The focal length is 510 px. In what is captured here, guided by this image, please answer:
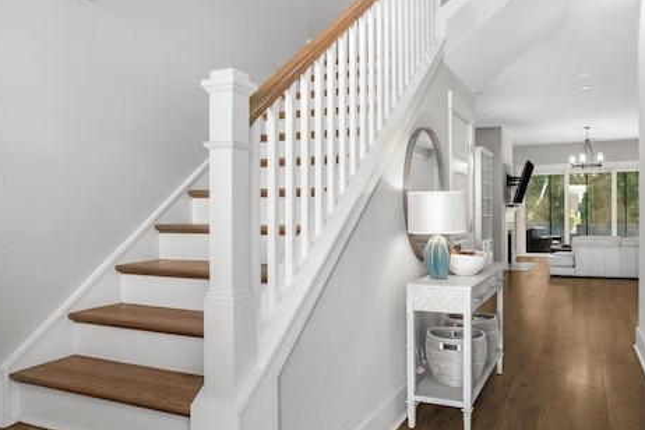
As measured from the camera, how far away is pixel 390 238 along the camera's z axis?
2753mm

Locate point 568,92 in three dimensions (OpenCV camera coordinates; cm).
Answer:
(348, -172, 696)

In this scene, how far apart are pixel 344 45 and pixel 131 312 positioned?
4.97 ft

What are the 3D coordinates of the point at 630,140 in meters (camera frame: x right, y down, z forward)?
(6.88, -1.67, 10.92)

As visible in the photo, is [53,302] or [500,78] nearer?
[53,302]

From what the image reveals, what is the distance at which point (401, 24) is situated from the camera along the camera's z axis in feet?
9.54

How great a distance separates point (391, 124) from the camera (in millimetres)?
2753

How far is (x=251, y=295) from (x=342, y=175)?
0.80 meters

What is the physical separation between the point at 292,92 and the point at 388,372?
1567 millimetres

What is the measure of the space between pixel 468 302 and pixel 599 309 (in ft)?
12.8

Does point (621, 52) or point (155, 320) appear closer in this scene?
point (155, 320)

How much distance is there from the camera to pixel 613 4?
398 centimetres

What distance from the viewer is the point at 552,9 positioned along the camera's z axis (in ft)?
12.7

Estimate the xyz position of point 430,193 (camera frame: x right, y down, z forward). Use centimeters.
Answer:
(60, -12, 277)

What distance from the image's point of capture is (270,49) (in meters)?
3.70

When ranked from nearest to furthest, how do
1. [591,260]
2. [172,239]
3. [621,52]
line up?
[172,239], [621,52], [591,260]

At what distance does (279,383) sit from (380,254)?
1042 mm

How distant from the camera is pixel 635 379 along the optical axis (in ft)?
10.5

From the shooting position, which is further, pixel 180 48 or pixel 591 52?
pixel 591 52

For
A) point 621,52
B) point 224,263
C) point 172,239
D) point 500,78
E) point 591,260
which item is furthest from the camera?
point 591,260

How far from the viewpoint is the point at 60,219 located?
2.31m

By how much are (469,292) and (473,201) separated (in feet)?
11.6

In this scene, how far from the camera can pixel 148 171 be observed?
2.74 m
